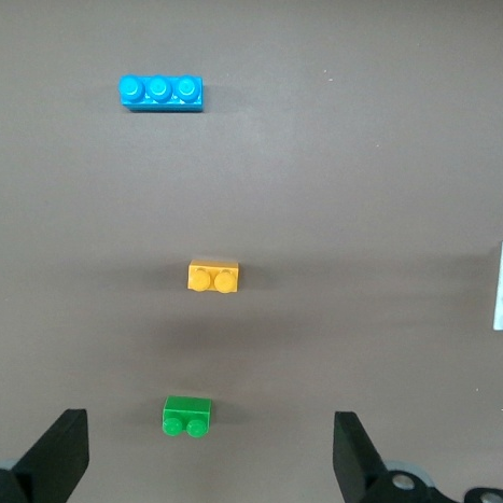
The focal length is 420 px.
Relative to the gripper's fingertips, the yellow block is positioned 2.9 centimeters left, 1.6 centimeters up and 35.8 centimeters forward.
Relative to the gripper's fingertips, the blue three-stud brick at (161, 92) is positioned 8.0 centimeters left, 23.0 centimeters up and 33.3 centimeters forward.
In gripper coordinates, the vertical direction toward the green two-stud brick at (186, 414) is down.
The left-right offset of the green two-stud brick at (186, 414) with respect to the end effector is 6.1 centimeters left.
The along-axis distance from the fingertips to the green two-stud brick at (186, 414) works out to 38.6 centimeters.
